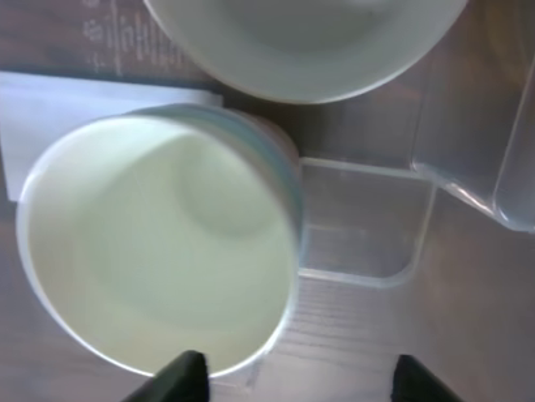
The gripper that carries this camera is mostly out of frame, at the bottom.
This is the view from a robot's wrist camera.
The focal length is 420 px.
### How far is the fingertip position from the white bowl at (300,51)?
144 millimetres.

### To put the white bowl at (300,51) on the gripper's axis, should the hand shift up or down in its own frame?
Up.

